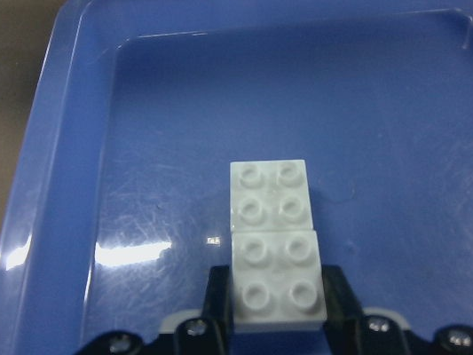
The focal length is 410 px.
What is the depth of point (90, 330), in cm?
16.0
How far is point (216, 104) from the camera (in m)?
0.223
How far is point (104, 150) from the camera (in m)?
0.208
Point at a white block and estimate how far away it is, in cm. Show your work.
Location: (270, 200)
Endpoints: (230, 197), (308, 194)
Span in pixels = √((308 - 230)² + (197 - 194)²) = 78 px
Actual span ≈ 3.2 cm
Depth = focal length · actual span / span in pixels = 410 · 3.2 / 78 = 16.8 cm
